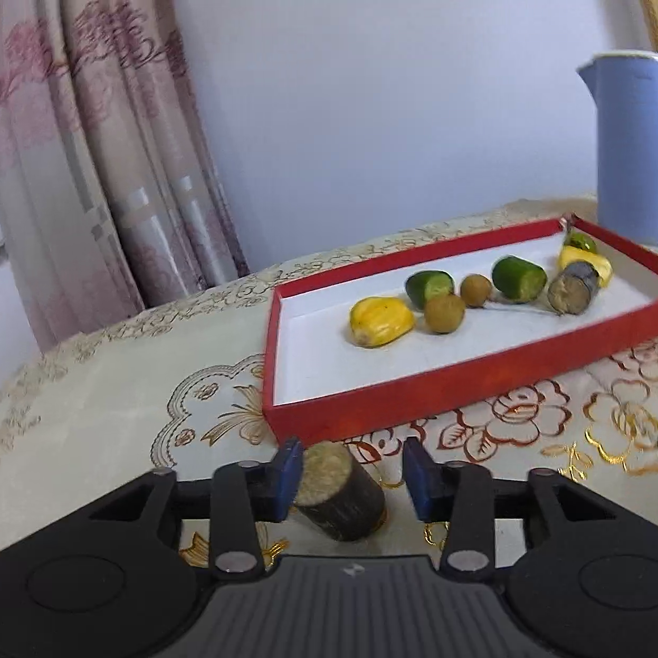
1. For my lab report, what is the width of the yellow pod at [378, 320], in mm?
45
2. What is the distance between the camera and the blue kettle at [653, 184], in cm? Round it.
31
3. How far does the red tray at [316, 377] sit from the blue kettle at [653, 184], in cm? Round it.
41
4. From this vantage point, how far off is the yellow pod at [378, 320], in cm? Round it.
28
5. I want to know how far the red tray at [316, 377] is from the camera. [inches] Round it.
11
